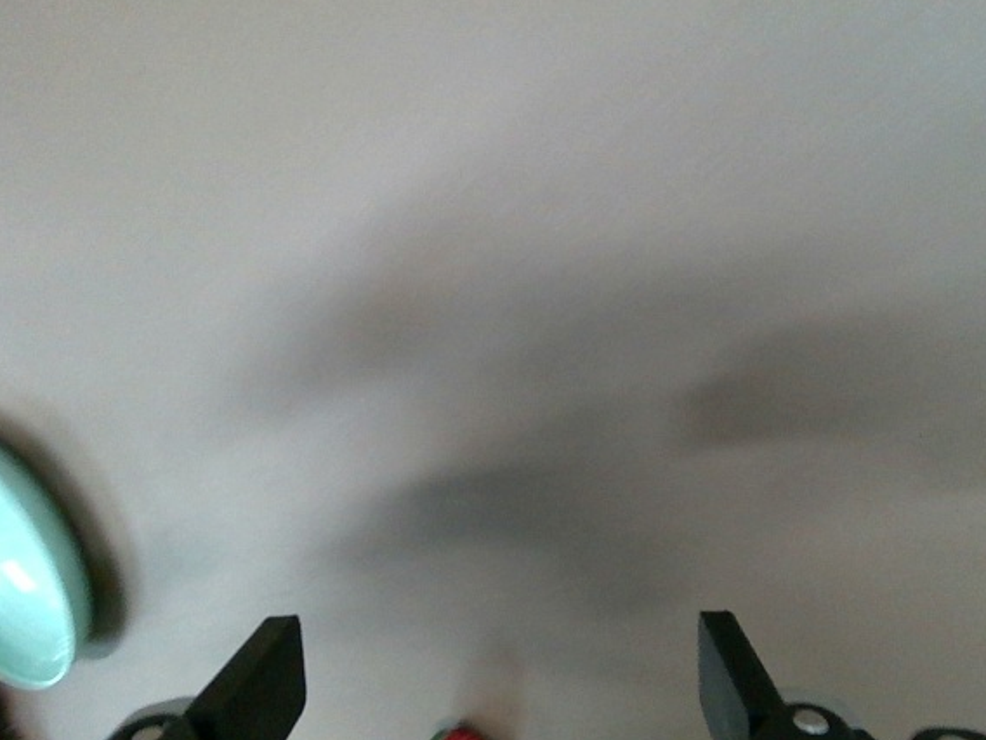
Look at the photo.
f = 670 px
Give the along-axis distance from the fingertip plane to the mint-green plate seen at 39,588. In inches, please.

11 in

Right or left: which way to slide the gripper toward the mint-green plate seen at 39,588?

Left

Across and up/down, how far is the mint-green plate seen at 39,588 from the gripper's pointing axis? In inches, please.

Left: 13 in and down: 4 in

